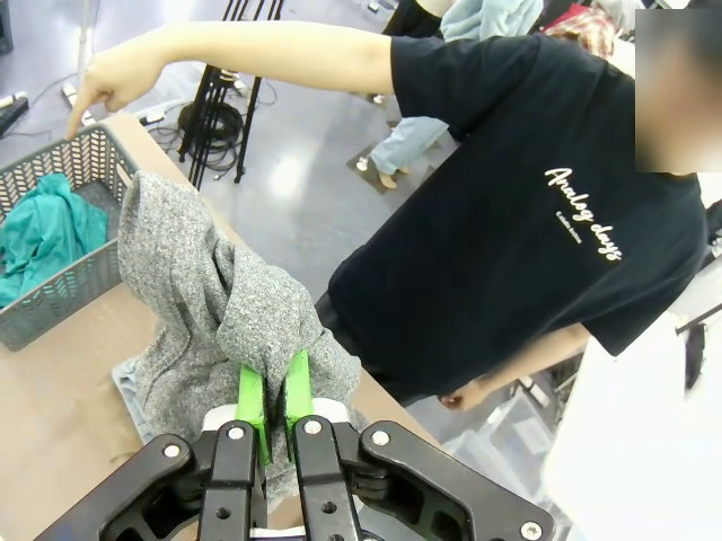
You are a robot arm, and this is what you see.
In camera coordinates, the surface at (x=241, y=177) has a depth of 67.5in.
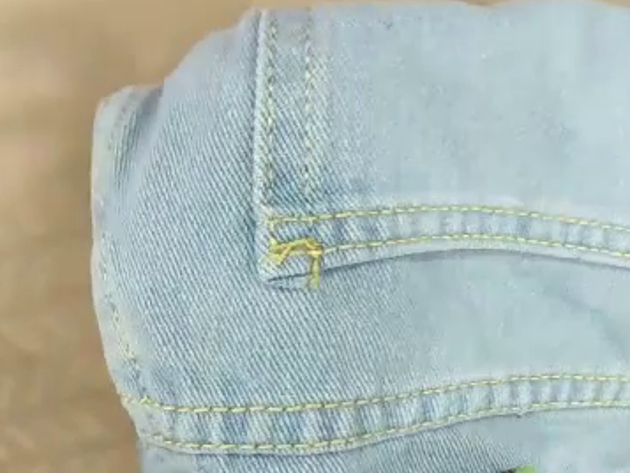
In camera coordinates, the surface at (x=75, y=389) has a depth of 8.0in.
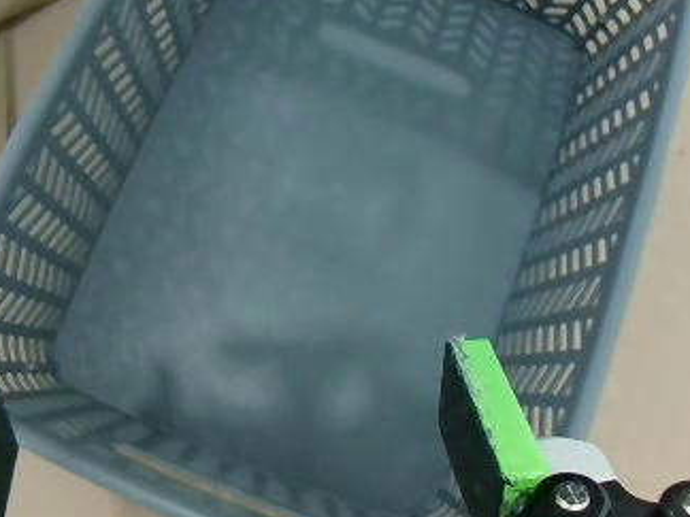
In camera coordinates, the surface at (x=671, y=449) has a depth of 15.3in.
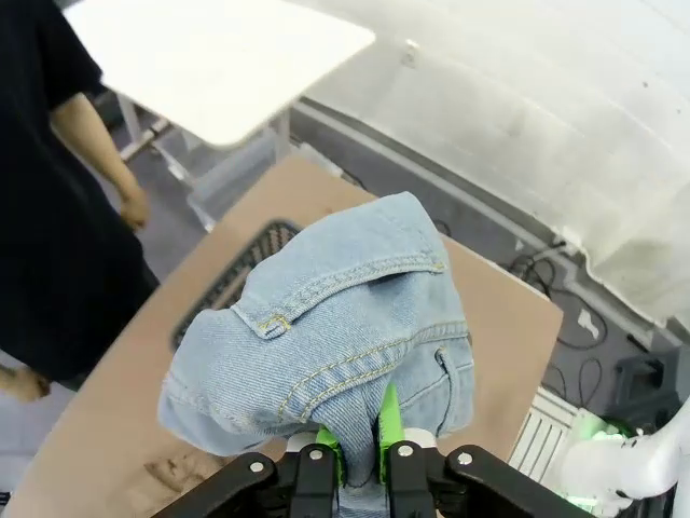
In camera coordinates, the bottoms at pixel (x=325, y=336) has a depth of 4.8in.
